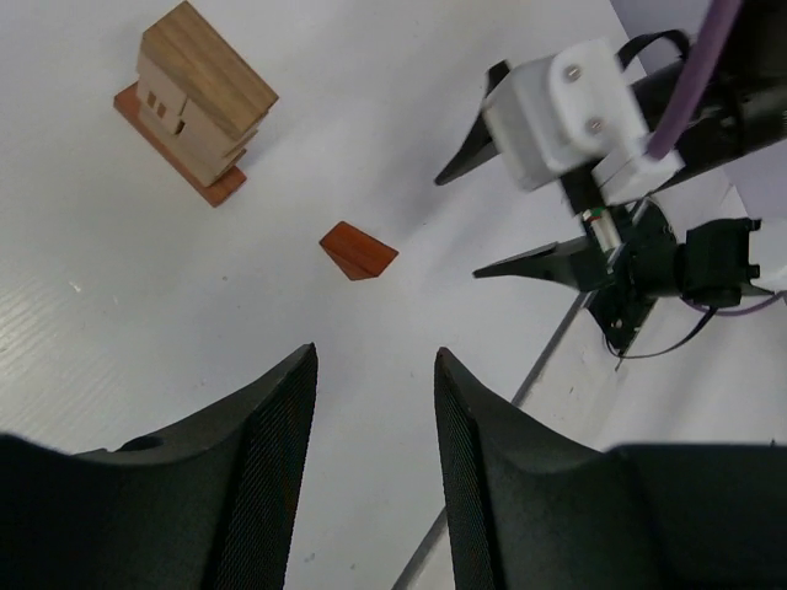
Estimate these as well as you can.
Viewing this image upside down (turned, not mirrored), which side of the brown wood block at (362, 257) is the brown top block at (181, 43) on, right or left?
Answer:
right
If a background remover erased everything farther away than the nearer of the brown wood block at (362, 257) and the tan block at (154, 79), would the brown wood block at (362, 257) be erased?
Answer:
yes
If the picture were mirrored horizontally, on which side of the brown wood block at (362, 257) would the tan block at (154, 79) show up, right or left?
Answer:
right
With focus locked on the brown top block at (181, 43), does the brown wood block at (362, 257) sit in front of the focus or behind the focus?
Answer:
behind the focus
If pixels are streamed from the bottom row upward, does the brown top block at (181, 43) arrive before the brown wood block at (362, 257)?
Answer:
no
